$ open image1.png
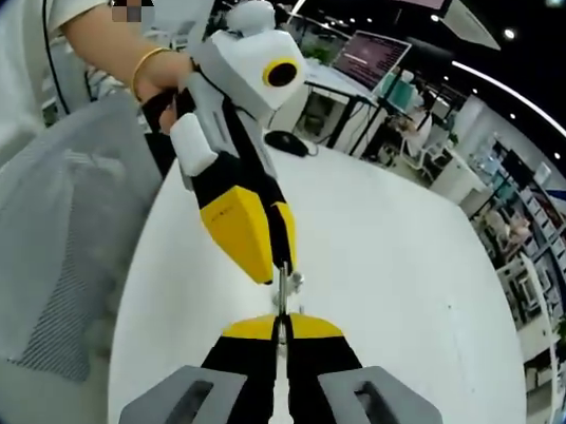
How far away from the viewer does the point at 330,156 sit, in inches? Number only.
23.4
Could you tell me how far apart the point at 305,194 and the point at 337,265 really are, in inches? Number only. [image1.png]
6.1
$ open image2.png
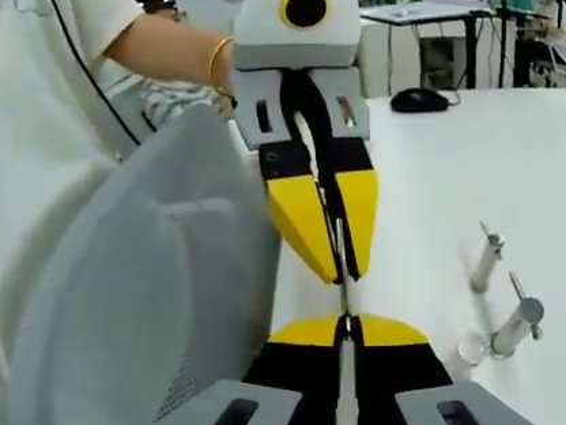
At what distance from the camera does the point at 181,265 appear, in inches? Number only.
9.6
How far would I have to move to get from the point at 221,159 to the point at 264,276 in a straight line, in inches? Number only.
5.2
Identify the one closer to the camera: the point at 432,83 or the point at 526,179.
point at 526,179
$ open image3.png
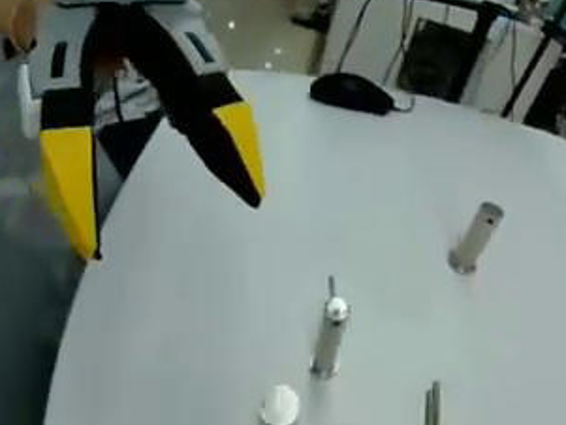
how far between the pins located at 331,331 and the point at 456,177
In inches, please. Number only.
11.5
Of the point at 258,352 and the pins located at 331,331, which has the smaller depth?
pins located at 331,331
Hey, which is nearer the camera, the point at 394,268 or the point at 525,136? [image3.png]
point at 394,268
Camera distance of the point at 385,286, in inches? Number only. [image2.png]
9.3
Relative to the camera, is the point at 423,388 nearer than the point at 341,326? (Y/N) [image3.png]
N
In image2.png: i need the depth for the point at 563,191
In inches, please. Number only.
9.0
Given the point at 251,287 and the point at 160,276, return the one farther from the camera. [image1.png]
point at 251,287
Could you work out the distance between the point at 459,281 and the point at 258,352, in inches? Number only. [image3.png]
6.9
